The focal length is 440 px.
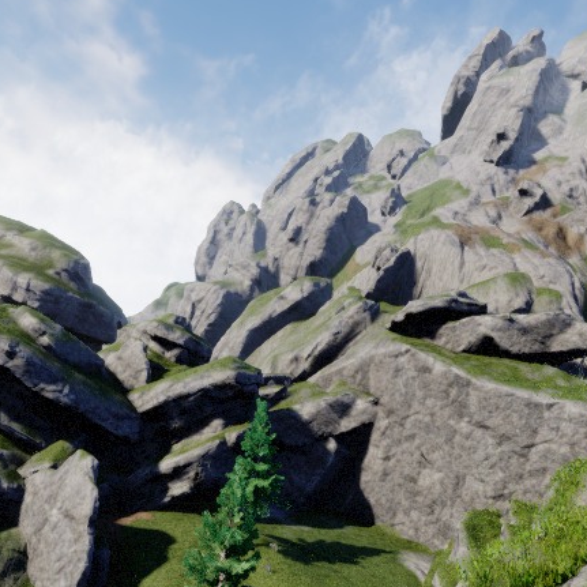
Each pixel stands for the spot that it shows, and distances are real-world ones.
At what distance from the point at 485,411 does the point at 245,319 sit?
4649 cm

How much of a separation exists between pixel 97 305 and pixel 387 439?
4326 cm

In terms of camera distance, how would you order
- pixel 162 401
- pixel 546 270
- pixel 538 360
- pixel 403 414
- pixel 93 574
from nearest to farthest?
1. pixel 93 574
2. pixel 162 401
3. pixel 403 414
4. pixel 538 360
5. pixel 546 270

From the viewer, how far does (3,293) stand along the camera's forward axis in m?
52.3

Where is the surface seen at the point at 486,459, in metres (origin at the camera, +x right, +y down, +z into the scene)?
(15.26, 13.41, 35.17)

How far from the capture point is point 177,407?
36489mm

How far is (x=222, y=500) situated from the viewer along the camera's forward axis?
1880 cm

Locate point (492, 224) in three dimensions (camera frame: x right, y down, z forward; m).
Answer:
(33.36, -11.24, 78.87)

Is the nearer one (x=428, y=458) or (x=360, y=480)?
(x=428, y=458)

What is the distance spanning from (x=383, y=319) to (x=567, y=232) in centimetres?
3866

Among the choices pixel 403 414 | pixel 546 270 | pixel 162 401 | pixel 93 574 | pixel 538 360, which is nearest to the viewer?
pixel 93 574

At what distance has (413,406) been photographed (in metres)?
41.6

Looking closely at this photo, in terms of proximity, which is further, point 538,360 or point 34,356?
point 538,360

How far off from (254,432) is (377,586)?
43.7 ft

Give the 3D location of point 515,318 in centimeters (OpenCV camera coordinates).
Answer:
(2180, 274, 4542)

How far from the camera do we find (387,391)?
1733 inches

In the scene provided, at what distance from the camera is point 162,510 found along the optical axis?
1347 inches

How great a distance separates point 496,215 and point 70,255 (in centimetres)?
7230

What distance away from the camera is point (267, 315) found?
250ft

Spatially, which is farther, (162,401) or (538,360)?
(538,360)

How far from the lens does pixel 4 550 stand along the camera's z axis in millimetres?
25766

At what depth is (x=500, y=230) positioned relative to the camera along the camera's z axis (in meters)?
75.6

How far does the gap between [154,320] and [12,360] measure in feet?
53.2
